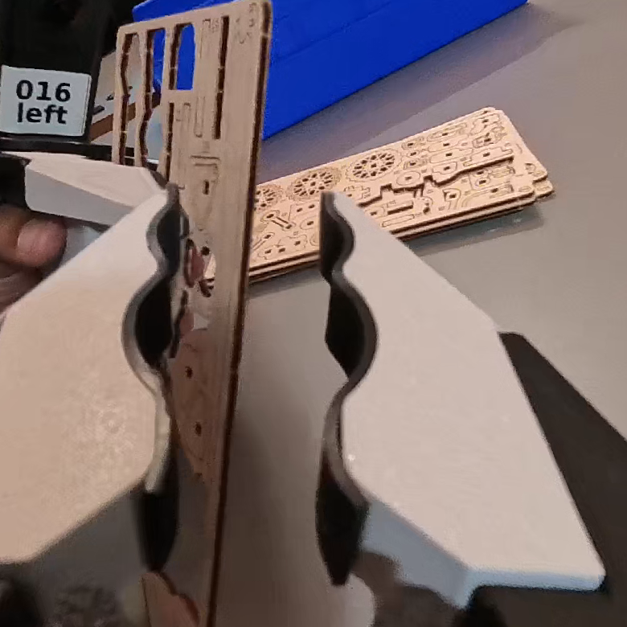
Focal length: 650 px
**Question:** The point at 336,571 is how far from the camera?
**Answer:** Maybe 18.4 centimetres.

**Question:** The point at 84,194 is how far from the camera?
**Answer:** Maybe 17.8 centimetres.

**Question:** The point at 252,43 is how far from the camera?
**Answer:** Maybe 13.5 centimetres.

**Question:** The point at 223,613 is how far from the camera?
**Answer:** Maybe 20.9 centimetres.

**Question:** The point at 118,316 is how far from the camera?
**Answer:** Maybe 9.3 centimetres.

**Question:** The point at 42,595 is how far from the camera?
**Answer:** Maybe 6.4 centimetres.

